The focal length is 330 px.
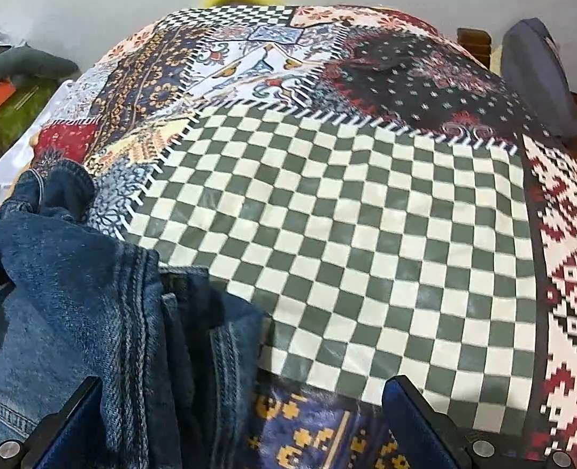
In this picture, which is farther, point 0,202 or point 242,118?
point 0,202

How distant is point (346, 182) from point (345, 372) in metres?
0.123

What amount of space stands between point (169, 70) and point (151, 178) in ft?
0.888

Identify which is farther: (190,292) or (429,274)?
(429,274)

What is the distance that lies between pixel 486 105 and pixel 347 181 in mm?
169

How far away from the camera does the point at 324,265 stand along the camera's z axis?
0.633 feet

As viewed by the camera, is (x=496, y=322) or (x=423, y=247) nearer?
(x=496, y=322)

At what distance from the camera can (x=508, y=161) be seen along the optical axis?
20.2 cm

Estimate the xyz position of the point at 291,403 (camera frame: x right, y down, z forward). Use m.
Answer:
(0.003, 0.087, 0.154)

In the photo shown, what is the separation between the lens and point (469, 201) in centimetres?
19.2

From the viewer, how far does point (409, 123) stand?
0.243 m

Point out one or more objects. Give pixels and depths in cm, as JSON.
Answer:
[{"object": "quilt", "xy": [351, 254], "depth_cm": 19.4}, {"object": "jeans", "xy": [115, 351], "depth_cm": 9.8}]

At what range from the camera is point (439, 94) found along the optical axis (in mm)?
261

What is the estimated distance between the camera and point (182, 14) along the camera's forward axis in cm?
50.0

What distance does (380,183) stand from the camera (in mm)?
213

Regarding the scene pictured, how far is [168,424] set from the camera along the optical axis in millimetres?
98

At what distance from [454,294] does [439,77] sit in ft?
0.754

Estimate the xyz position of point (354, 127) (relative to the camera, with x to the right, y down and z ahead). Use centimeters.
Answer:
(5.2, -8.4, 24.5)
